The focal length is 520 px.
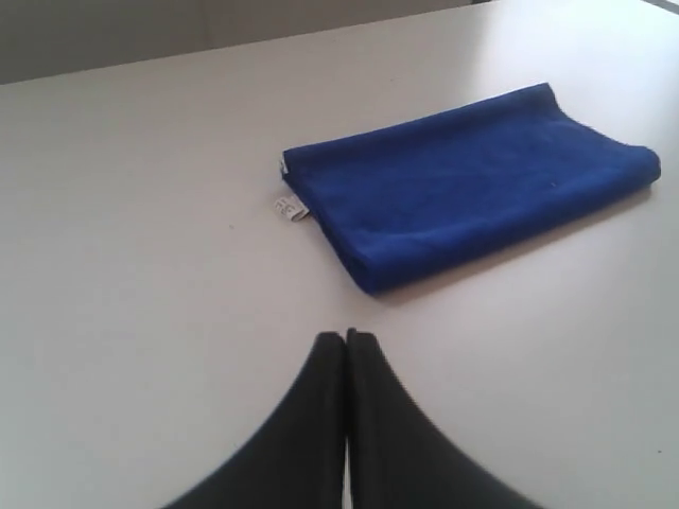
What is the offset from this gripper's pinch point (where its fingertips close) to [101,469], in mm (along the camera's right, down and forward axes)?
(-115, 83, 134)

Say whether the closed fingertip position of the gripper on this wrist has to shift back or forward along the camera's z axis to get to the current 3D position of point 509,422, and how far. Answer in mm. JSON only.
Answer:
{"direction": "forward", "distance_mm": 159}

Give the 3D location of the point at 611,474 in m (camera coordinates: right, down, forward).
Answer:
(0.134, 0.119, 0.258)

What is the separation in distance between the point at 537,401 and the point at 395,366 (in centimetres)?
7.9

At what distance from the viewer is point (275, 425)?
0.079m

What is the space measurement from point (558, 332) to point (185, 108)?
40.5 cm

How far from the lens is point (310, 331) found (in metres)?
0.321

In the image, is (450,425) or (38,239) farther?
(38,239)

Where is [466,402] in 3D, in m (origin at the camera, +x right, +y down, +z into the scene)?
(0.070, 0.094, 0.287)

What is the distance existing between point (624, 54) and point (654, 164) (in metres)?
0.294

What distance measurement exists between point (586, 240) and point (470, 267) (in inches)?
3.88

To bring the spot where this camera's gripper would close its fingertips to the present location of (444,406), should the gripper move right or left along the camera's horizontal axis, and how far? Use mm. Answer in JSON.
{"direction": "right", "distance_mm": 56}

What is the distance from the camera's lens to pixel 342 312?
33.3 cm

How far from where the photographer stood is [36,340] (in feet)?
1.017

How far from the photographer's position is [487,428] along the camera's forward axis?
27.5 centimetres

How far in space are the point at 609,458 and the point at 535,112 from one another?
1.113 feet

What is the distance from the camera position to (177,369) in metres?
0.297

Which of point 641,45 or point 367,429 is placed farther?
point 641,45

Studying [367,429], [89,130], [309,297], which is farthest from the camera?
[89,130]

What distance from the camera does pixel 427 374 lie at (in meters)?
0.299

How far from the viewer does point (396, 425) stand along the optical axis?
7.8 centimetres

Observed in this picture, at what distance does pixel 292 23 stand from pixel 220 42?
0.114 metres

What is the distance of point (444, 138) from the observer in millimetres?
472

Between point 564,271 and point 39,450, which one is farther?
point 564,271

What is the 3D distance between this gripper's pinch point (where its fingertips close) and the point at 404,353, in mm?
199

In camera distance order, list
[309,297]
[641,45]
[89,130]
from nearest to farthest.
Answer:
1. [309,297]
2. [89,130]
3. [641,45]

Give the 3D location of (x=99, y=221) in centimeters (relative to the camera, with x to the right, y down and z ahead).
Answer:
(-18.0, -0.7, 39.6)
